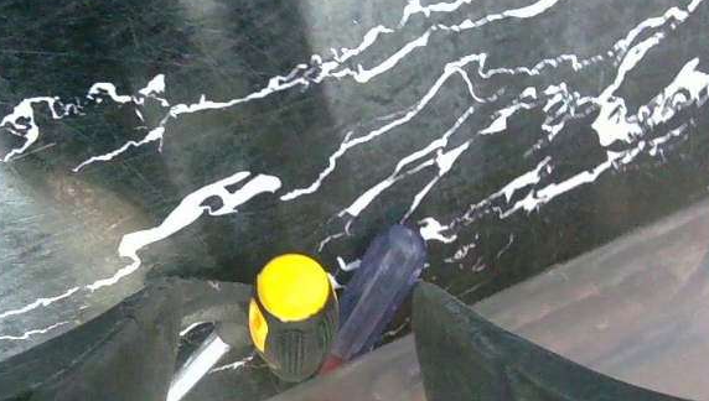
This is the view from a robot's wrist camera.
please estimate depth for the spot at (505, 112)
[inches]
7.3 inches.

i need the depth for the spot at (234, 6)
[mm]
124 millimetres.

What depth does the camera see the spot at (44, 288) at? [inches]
5.9 inches.

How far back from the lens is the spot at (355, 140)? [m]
0.165 metres.

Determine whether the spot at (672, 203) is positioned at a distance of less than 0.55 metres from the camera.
Yes.

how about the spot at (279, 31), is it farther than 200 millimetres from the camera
No.

